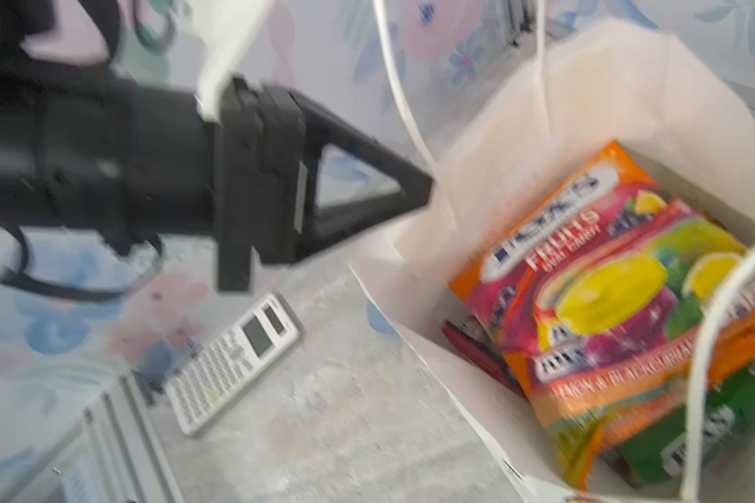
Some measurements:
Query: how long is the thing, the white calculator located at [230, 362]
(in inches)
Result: My estimate is 6.8 in.
